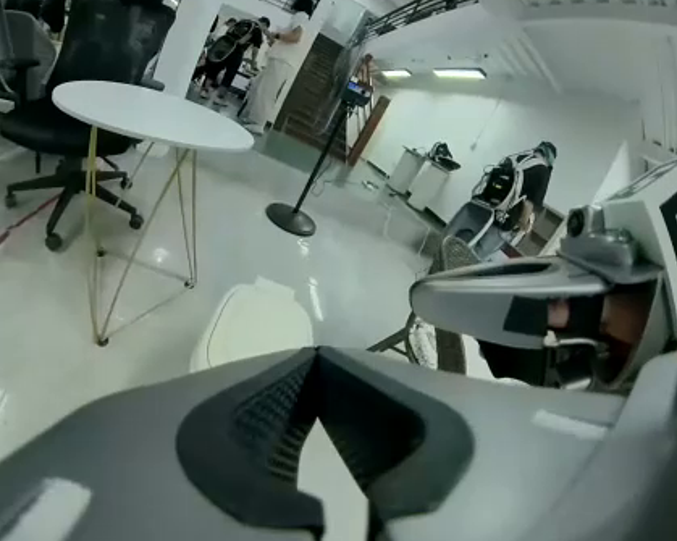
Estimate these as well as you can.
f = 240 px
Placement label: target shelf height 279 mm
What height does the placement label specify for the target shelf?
279 mm
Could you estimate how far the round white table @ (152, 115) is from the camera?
Approximately 0.34m
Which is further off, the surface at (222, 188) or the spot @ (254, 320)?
The surface at (222, 188)
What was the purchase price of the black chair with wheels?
The photo cannot show that.
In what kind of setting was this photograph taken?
It was taken in an indoor workspace with a pale, glossy floor and white walls.
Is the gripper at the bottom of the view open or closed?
It appears partly open.
